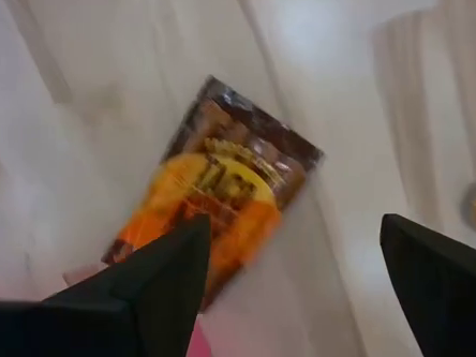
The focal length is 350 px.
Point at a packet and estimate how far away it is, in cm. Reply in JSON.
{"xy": [237, 164], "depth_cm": 20.1}
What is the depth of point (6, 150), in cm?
20.0
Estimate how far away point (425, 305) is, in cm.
8.2
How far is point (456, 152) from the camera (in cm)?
21.1
